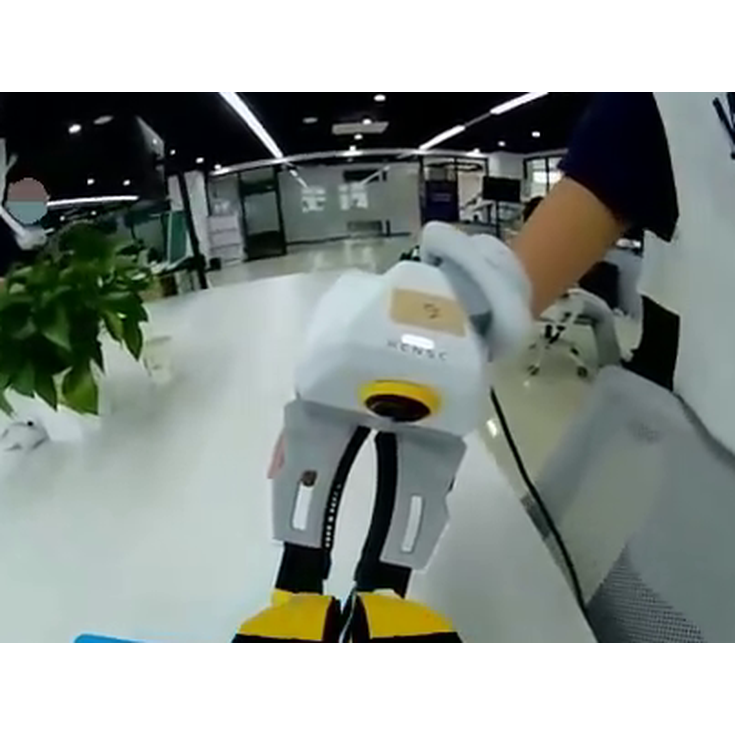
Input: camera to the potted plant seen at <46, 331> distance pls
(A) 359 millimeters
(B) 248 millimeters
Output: A
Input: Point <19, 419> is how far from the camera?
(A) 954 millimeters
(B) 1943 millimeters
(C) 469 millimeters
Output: C
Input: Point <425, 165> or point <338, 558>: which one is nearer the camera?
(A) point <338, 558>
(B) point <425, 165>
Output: A
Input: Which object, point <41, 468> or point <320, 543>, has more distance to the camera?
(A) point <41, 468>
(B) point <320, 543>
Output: A
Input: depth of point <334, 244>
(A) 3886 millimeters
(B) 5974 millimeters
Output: B
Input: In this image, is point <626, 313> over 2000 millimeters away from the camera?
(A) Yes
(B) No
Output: A
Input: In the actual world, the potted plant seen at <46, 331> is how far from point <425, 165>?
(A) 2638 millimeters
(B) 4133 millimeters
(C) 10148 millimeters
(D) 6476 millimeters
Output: D
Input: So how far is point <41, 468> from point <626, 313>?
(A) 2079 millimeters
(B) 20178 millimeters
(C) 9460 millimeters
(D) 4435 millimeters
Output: D
